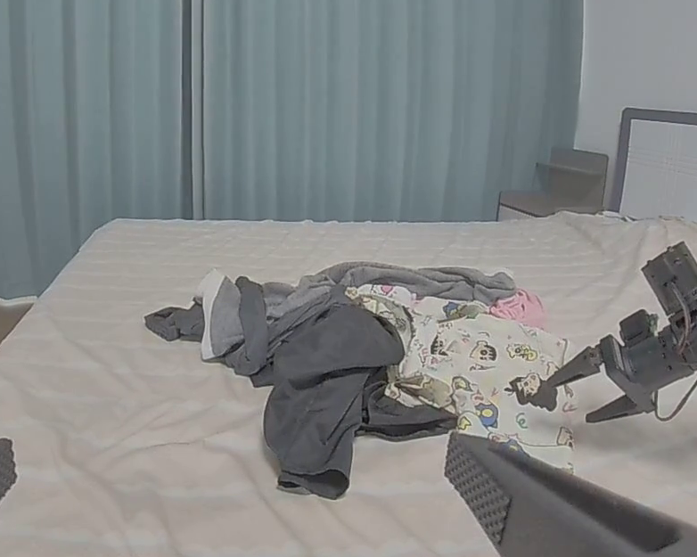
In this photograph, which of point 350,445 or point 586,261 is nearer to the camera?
point 350,445

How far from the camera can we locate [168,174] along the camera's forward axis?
1540mm

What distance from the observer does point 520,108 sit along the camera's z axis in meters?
1.972

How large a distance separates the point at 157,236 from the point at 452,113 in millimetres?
1250

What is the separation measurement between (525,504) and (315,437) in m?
0.414

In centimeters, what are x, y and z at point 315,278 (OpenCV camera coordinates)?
(-5.4, 0.0, 78.1)

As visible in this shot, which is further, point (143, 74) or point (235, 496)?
point (143, 74)

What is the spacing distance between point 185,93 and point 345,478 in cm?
144.8

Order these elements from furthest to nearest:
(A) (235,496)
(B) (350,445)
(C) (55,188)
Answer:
(C) (55,188) → (B) (350,445) → (A) (235,496)

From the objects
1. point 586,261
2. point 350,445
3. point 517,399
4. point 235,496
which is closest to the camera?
point 235,496

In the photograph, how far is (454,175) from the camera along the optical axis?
1.913 metres

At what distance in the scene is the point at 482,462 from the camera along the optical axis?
9.8cm

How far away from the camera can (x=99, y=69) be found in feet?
4.391

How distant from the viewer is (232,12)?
1424 mm

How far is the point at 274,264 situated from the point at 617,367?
0.774 metres

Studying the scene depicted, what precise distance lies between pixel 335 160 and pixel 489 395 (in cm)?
126.7

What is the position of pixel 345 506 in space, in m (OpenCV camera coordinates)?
(0.004, 0.222, 0.437)

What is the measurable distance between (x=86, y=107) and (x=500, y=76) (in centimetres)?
167.4

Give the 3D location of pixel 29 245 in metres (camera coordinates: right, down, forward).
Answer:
(-1.212, -0.102, 1.492)

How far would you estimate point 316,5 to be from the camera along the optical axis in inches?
59.20

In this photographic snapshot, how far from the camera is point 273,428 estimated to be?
48.4cm

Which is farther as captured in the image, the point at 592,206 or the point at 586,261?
the point at 592,206

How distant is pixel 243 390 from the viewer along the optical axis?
0.598 meters
